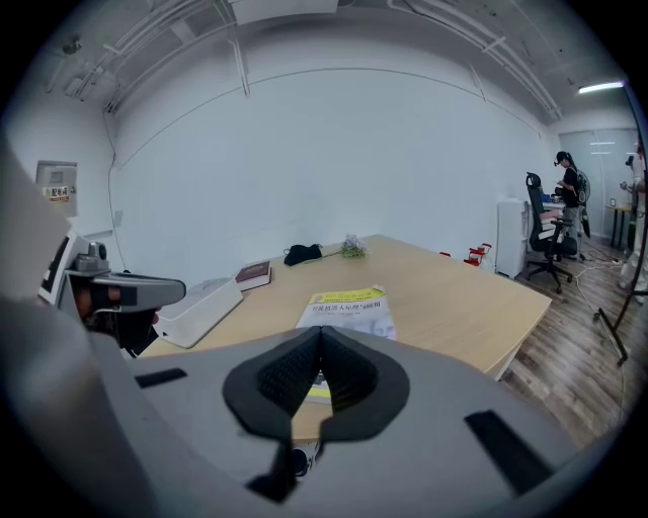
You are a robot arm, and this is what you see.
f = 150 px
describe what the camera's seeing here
A gripper's black jaws point at a light wood table holding a magazine, a dark red book, a white tray or box and a small black item, with a person standing by an office chair in the background.
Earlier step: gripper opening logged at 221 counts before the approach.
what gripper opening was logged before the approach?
221 counts
How far away does the book at column 343, row 309 sit from the point where this was shot? Tell me briefly.
The book at column 343, row 309 sits about 31.2 centimetres away.
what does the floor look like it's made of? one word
Wood
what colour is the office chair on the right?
The office chair is black.
